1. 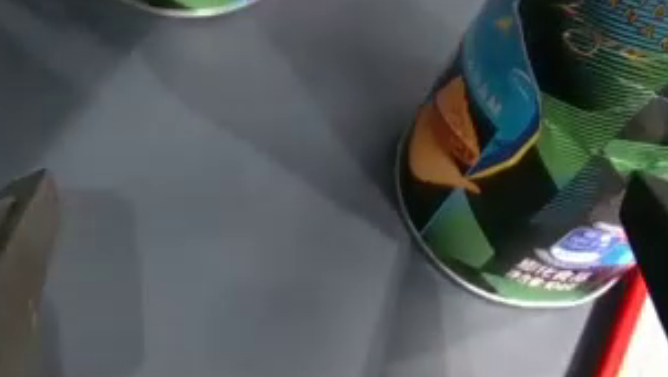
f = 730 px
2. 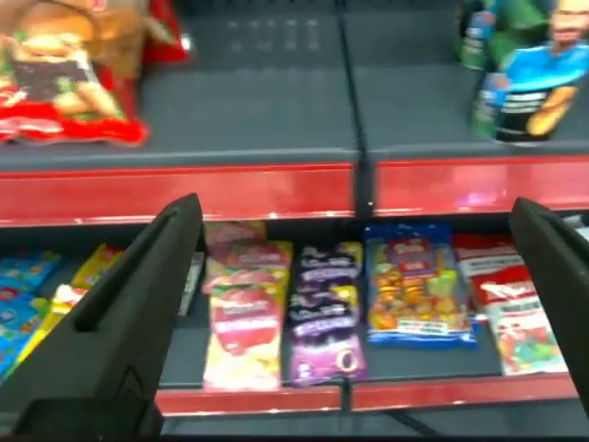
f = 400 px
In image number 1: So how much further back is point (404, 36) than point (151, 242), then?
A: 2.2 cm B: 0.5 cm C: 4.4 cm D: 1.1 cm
C
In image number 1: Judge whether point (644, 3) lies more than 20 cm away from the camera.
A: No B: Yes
A
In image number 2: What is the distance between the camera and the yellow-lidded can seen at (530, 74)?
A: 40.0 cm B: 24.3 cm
B
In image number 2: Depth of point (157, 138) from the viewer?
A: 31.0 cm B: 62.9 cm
A
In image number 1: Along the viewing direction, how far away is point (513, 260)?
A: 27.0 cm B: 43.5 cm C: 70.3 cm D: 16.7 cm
D
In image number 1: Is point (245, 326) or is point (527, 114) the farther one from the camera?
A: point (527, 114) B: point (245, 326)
B
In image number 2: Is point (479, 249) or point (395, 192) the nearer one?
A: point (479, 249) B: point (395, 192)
B
